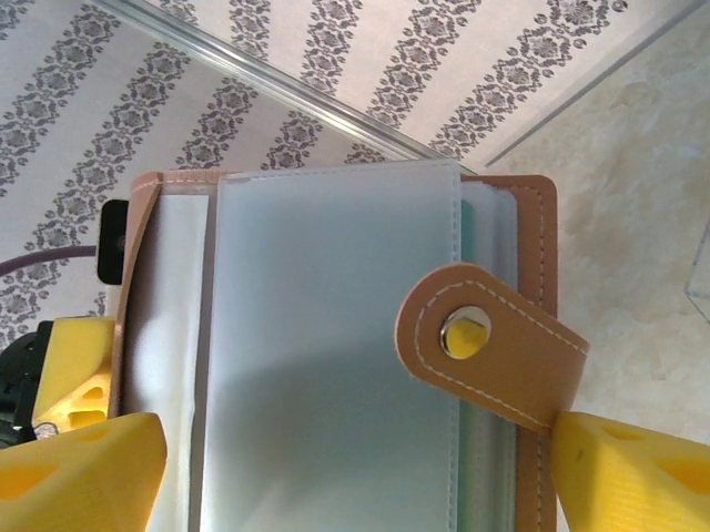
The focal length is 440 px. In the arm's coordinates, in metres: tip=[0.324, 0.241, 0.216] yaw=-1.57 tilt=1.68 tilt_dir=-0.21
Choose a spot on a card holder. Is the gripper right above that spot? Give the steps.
Card holder: pixel (534, 193)
Where the gripper would land: (358, 435)
Gap right in the image ≈ 0.064 m
Gap up in the image ≈ 0.021 m
Image right, in the arm's axes = (cos(yaw), sin(yaw)) = (cos(-1.57), sin(-1.57)) = (0.001, -1.000)
Image up, in the arm's axes = (-sin(yaw), cos(yaw)) = (1.000, 0.001)
Move = gap right × image right + gap up × image up = 0.064 × (0.001, -1.000) + 0.021 × (1.000, 0.001) = (0.021, -0.064) m
New position = tip + move = (0.324, 0.241) + (0.021, -0.064) = (0.345, 0.177) m
Length of the move = √(0.021² + (-0.064)²) = 0.067 m
Lined up (within 0.02 m)? 0.067 ≥ 0.02, so no
